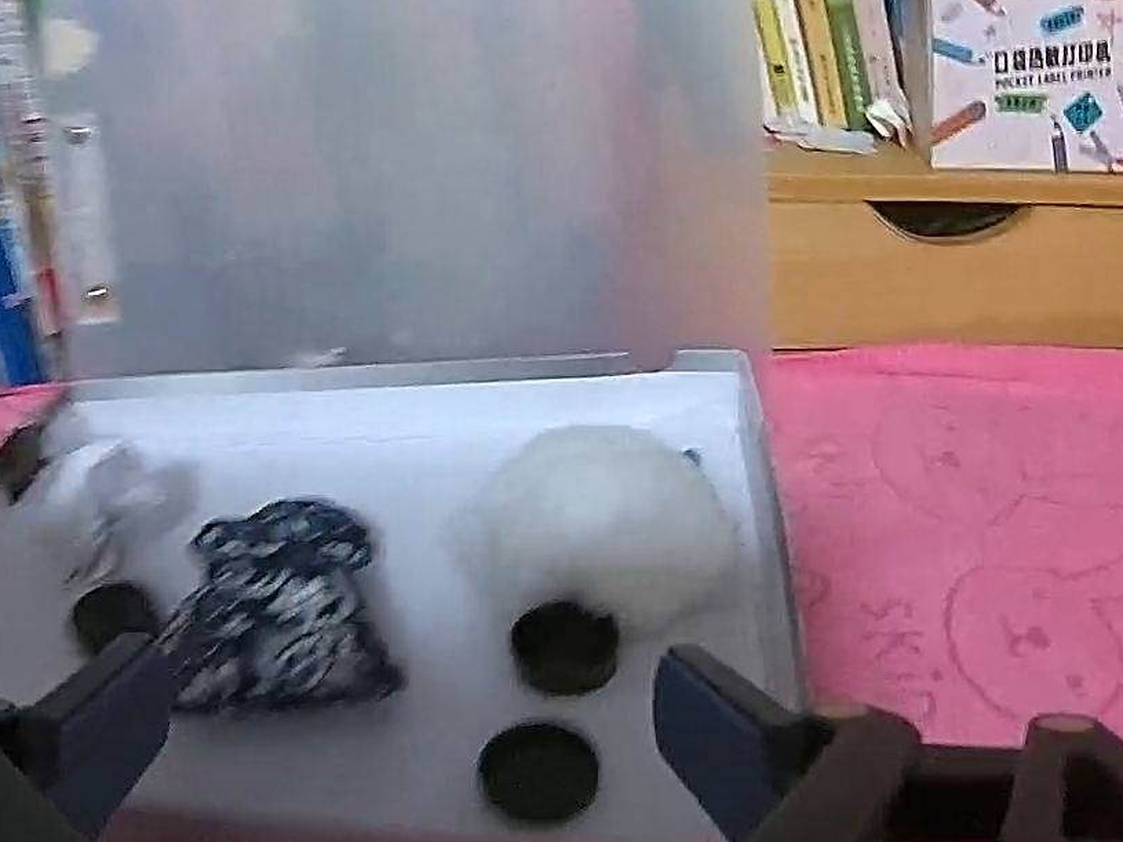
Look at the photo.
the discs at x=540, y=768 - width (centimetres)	3
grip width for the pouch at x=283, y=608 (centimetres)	6
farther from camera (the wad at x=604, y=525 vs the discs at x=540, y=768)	wad
